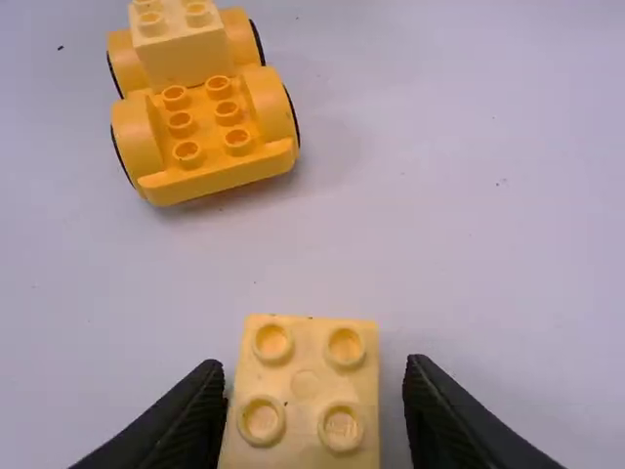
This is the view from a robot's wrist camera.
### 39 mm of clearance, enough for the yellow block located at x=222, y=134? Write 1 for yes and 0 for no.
0

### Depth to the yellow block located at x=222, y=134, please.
About 128 mm

